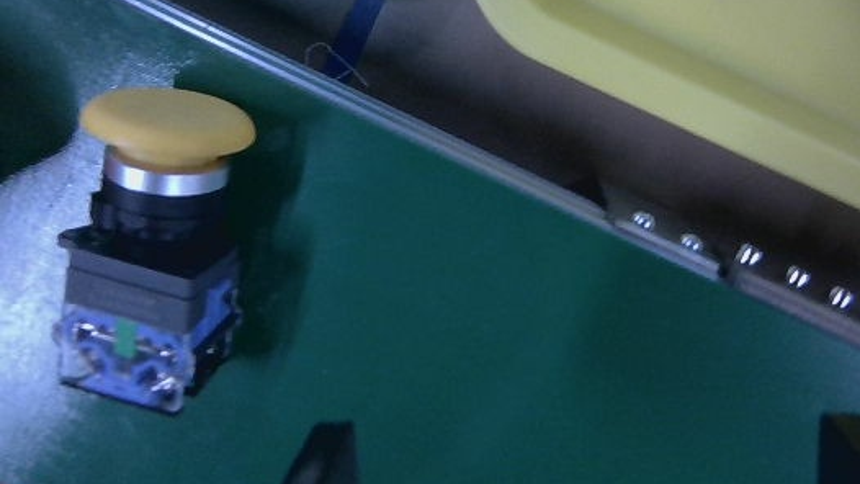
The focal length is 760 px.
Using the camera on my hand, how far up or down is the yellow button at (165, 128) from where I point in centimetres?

6.3 centimetres up

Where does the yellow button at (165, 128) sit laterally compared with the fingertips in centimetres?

9.8 centimetres left

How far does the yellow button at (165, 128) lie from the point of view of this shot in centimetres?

18.1 centimetres

